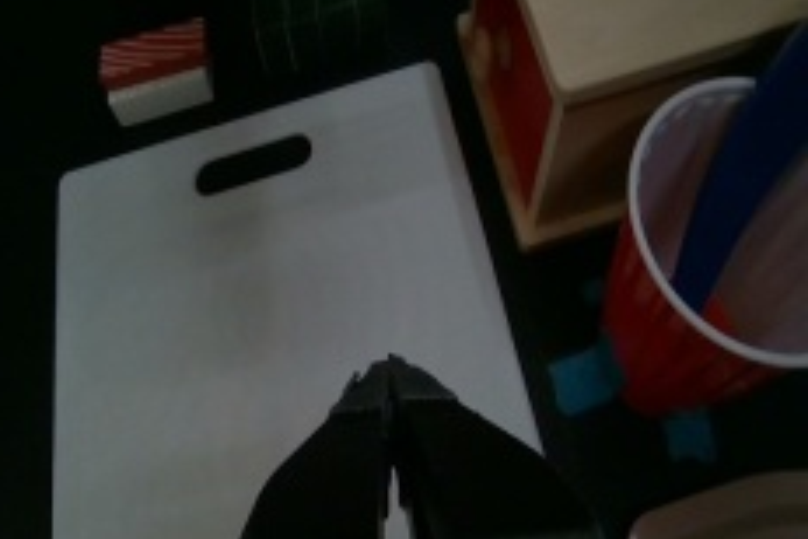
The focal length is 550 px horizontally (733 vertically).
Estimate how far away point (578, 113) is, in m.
0.264
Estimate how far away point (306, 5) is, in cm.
37.6
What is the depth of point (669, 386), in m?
0.254
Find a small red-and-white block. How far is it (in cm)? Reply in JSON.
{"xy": [162, 71], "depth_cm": 38.4}
